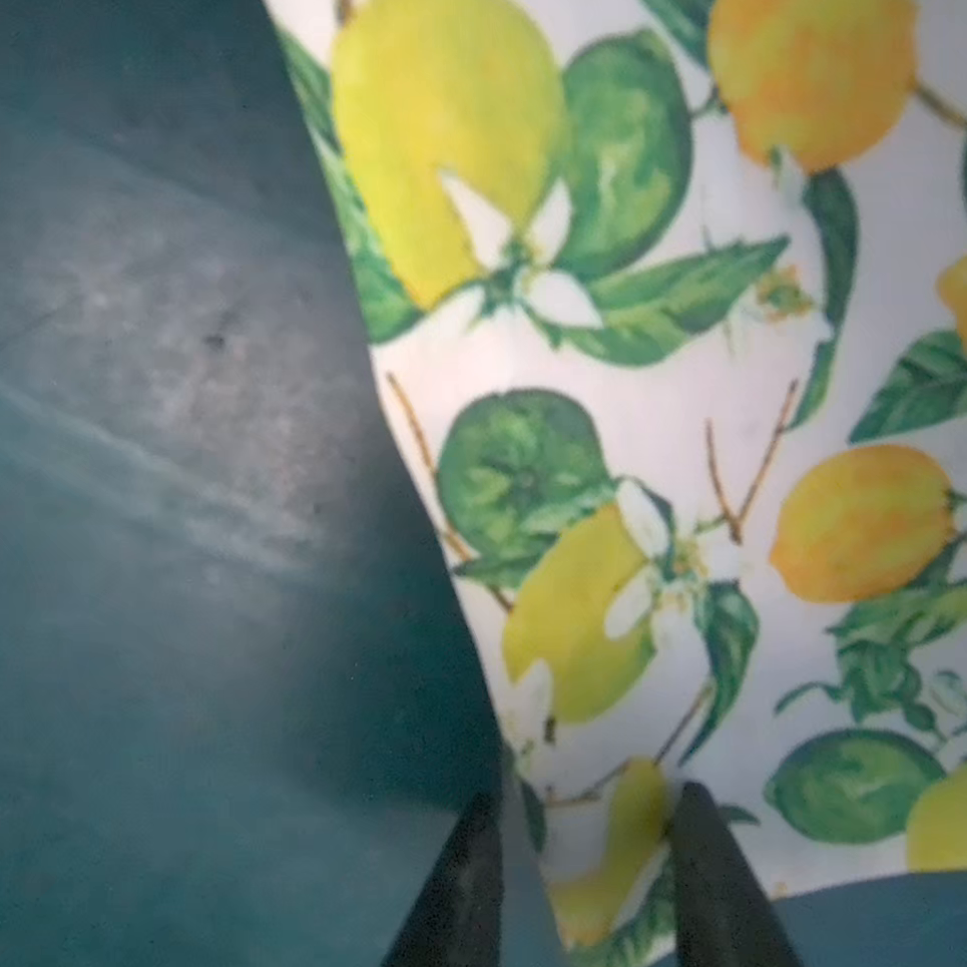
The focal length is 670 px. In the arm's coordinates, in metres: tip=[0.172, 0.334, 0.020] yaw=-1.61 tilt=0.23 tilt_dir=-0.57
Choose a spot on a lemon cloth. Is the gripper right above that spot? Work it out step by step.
Lemon cloth: at (941, 257)
Spot straight below the gripper: (601, 858)
Gap right in the picture ~ 0.039 m
Gap up in the picture ~ 0.077 m
Picture right, in the arm's axes = (cos(yaw), sin(yaw)) = (cos(-1.61), sin(-1.61)) = (-0.039, -0.999)
Picture up, in the arm's axes = (-sin(yaw), cos(yaw)) = (0.999, -0.039)
Move = gap right * picture right + gap up * picture up = 0.039 * (-0.039, -0.999) + 0.077 * (0.999, -0.039) = (0.075, -0.042) m
Goal = tip + move = (0.172, 0.334) + (0.075, -0.042) = (0.247, 0.292) m
Distance to move = sqrt(0.075**2 + (-0.042)**2) = 0.086 m
Lined up (within 0.02 m)? 0.086 >= 0.02, so no
